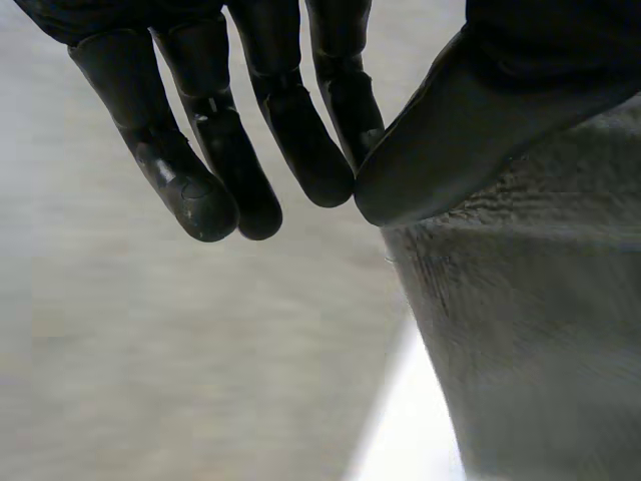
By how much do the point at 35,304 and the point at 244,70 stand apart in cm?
42.4

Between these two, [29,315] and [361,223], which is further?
[361,223]

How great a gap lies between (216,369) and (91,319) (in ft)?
0.519

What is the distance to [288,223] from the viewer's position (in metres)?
0.564

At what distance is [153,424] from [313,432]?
19.6 cm

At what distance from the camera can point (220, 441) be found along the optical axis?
47.1 cm

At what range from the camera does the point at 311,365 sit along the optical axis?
1.728 feet

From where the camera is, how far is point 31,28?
0.515 m

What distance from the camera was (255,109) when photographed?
0.589 metres

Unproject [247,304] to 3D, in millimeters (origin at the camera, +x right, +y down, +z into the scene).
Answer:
(-97, 80, 519)

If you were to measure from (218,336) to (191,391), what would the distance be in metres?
0.071

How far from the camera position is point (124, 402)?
449mm

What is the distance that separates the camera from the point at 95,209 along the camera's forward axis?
48.8cm

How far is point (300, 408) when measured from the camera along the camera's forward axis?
510 millimetres

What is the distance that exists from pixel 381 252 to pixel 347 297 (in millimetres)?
91

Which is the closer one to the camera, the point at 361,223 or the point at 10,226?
the point at 10,226

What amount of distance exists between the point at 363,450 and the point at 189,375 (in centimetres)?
24.2

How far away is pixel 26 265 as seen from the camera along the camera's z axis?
1.478 ft

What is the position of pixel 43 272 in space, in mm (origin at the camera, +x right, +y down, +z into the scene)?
(-324, 33, 454)

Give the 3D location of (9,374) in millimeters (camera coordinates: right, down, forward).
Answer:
(-338, 141, 422)
